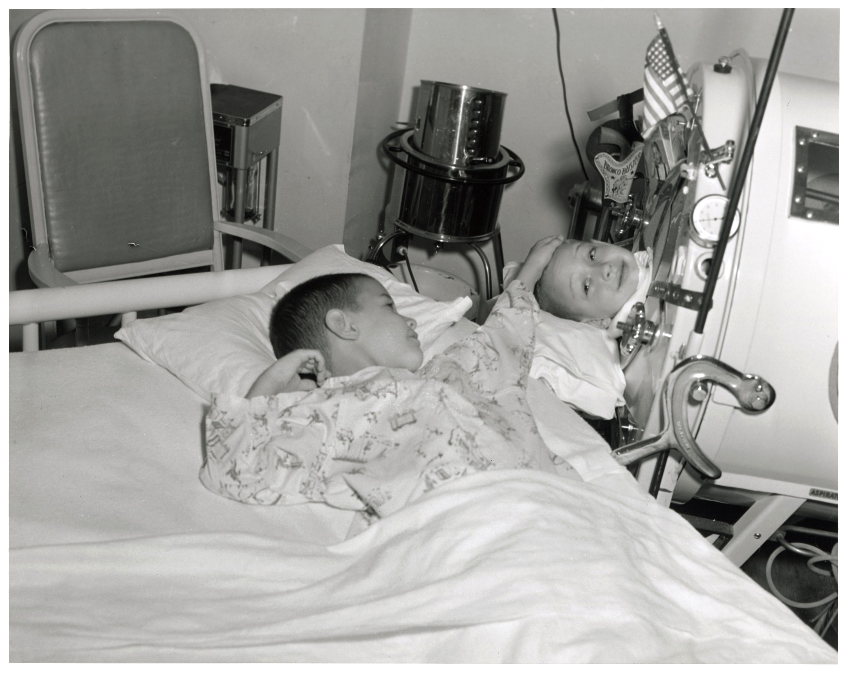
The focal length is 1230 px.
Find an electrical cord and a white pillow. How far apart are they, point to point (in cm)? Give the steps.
Electrical cord: pixel (565, 89), depth ~ 297.3 cm
White pillow: pixel (245, 321), depth ~ 207.8 cm
Gap in the image plane ~ 86.3 cm
Depth gap = 297.3 - 207.8 = 89.5 cm
Total distance = sqrt(gap in the image plane**2 + depth gap**2) = sqrt(86.3**2 + 89.5**2) = 124.3 cm
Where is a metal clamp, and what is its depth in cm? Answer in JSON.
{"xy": [679, 406], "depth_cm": 174.1}
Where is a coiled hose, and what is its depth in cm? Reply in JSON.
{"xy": [812, 560], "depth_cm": 190.5}
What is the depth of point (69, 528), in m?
1.68
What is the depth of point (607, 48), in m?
2.89
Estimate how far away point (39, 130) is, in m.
2.24
